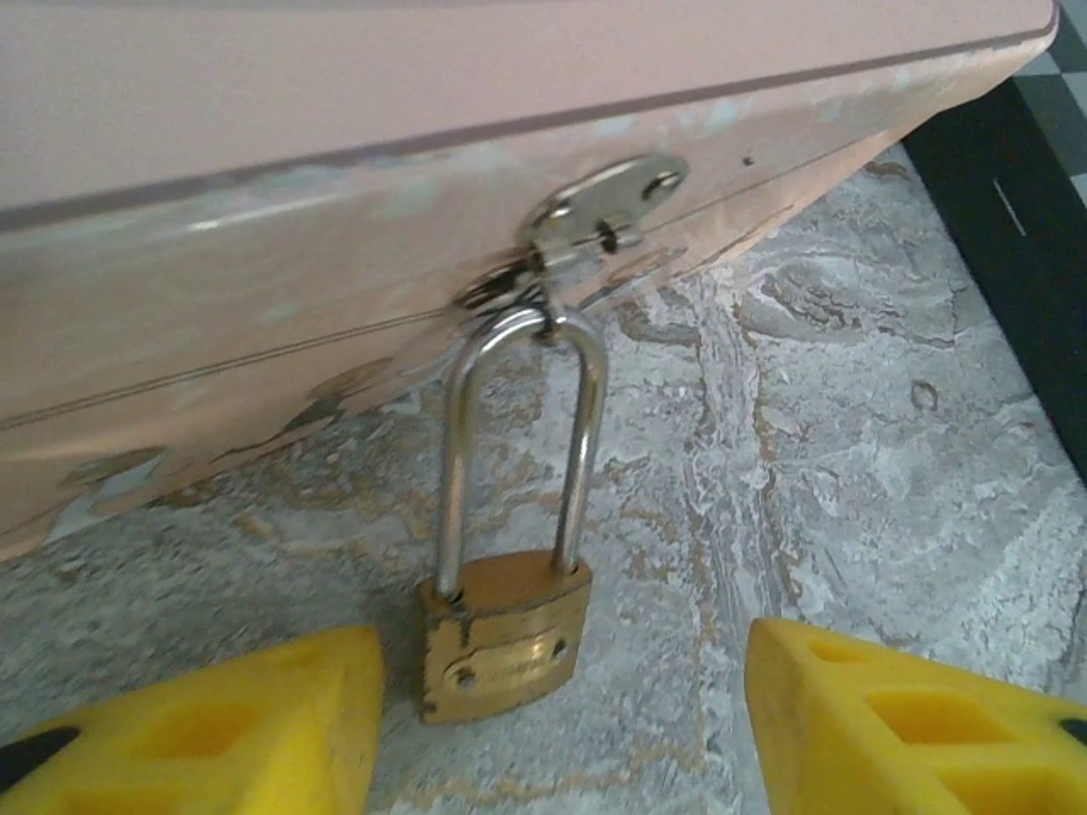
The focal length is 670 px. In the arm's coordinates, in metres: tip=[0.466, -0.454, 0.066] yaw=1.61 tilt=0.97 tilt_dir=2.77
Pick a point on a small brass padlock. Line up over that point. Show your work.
Small brass padlock: pixel (505, 632)
Going straight down, the gripper lands at: (486, 660)
Error right in the image ≈ 0.002 m
Error up in the image ≈ 0.005 m
Image right, in the arm's axes = (cos(yaw), sin(yaw)) = (cos(1.61), sin(1.61)) = (-0.039, 0.999)
Image up, in the arm's axes = (-sin(yaw), cos(yaw)) = (-0.999, -0.039)
Move = error right · image right + error up · image up = 0.002 · (-0.039, 0.999) + 0.005 · (-0.999, -0.039) = (-0.005, 0.002) m
Goal = tip + move = (0.466, -0.454) + (-0.005, 0.002) = (0.461, -0.452) m
Length of the move = √((-0.005)² + 0.002²) = 0.005 m
Already lined up (within 0.02 m)? 0.005 < 0.02, so yes
